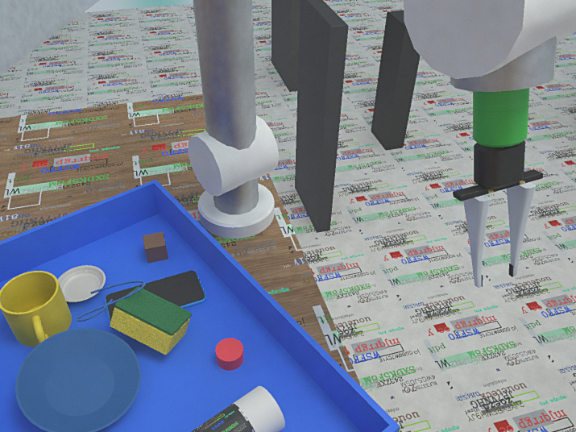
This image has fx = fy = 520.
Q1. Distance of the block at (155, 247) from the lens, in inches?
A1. 34.4

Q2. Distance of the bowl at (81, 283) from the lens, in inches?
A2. 33.5

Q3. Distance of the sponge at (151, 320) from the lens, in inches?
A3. 28.3

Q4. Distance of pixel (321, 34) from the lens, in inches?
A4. 72.1

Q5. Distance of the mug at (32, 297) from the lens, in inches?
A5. 31.4

